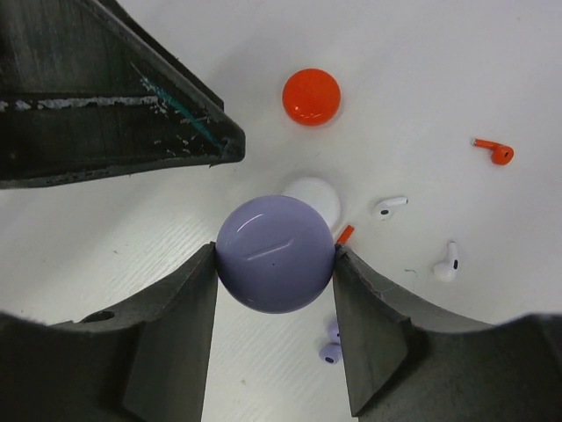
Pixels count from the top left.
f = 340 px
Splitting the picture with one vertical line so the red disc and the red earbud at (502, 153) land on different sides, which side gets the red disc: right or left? left
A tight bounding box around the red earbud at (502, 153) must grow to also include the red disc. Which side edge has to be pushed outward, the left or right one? left
